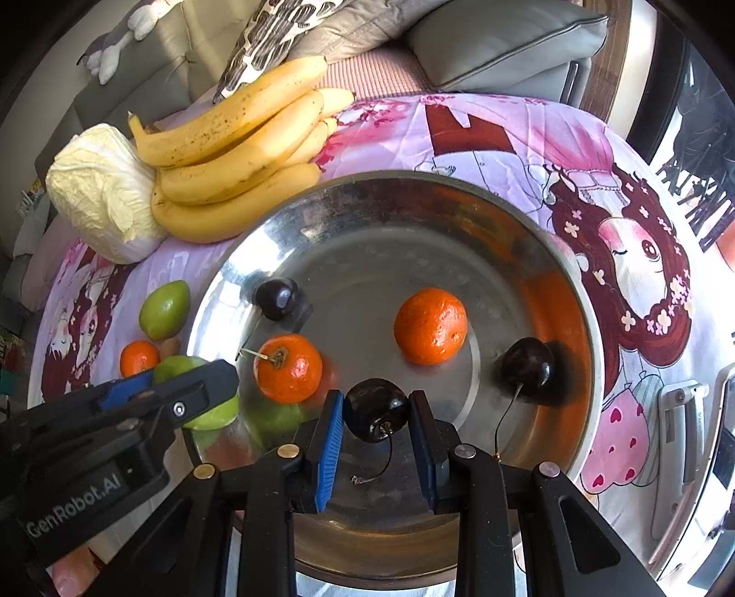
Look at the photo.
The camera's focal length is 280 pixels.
[request] Which of these is tinier in real life, the dark cherry at (376, 405) or the tangerine at (430, 328)?
[reply] the dark cherry
[request] Measured from the dark cherry at (376, 405), is the steel bowl at (363, 241) up or down in the camera frame?
[reply] up
[request] To be at the steel bowl at (363, 241), must the dark cherry at (376, 405) go farther from the camera or closer to it?
[reply] farther
[request] The steel bowl at (363, 241) stays put; to reach it, must the tangerine at (430, 328) move farther from the camera or closer to it?
[reply] farther
